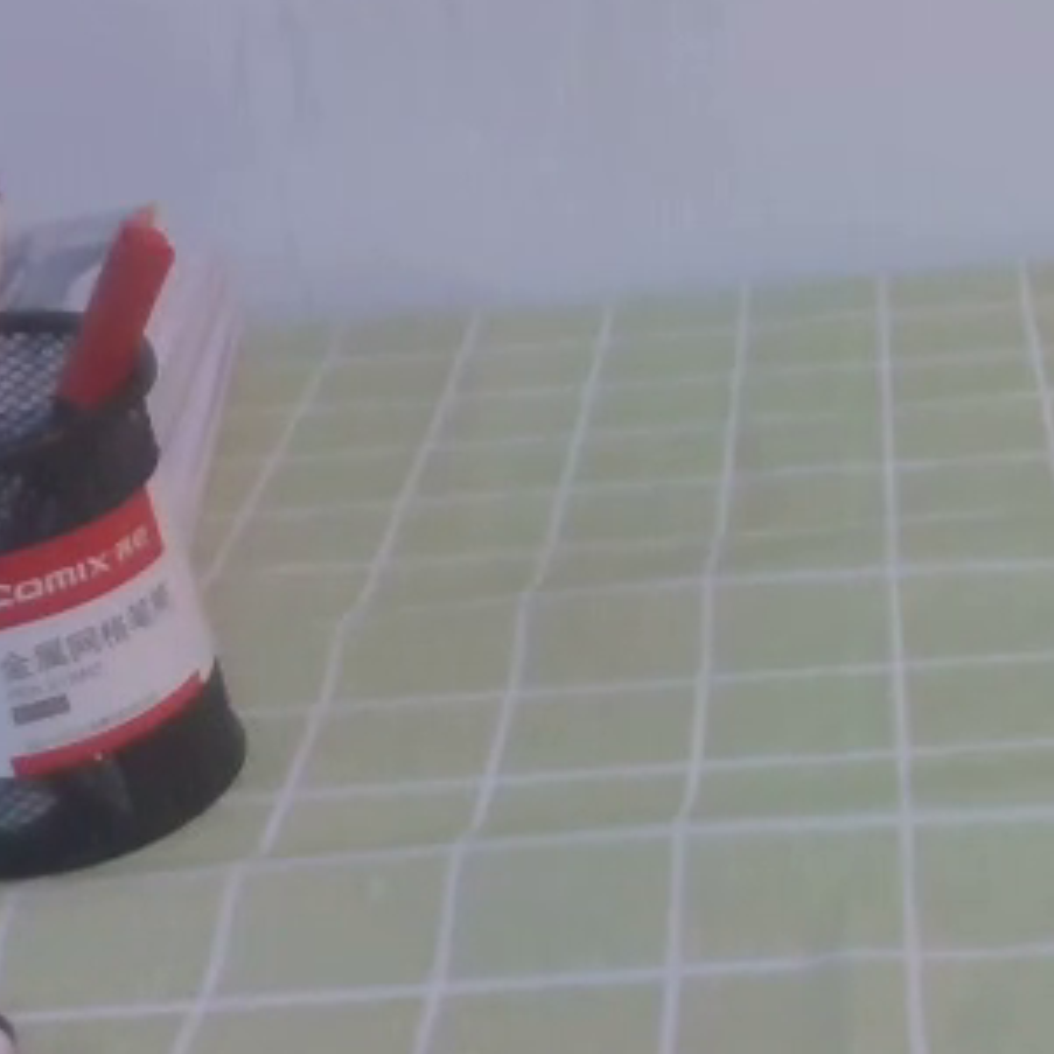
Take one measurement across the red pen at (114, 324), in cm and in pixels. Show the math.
Real span ~ 4.6 cm
Endpoints: (83, 410), (153, 220)
Apparent span = sqrt((153 - 83)**2 + (410 - 220)**2) = 202 px
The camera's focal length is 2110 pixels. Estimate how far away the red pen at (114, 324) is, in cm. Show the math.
Distance = focal length * real span / apparent span = 2110 * 4.6 / 202 = 48.0 cm
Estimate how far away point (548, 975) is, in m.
0.42
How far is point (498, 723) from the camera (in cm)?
51.3
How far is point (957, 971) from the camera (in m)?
0.41
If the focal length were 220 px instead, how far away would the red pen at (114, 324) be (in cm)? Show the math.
Distance = focal length * real span / apparent span = 220 * 4.6 / 202 = 5.0 cm
